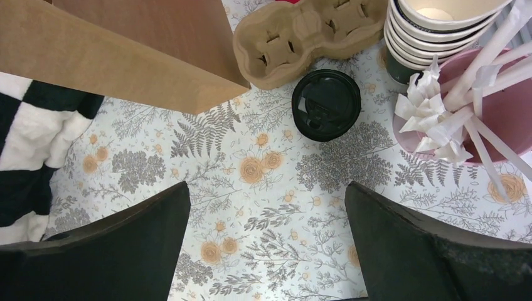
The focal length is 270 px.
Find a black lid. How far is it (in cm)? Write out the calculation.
Pixel: (325, 95)
Edge pixels: (326, 69), (326, 140)
Span in pixels = 140 - 69 = 71 px
Real span ≈ 9.8 cm
Depth = focal length × real span / span in pixels = 270 × 9.8 / 71 = 37.3 cm
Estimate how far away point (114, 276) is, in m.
0.078
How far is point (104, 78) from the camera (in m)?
0.286
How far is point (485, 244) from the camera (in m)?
0.064
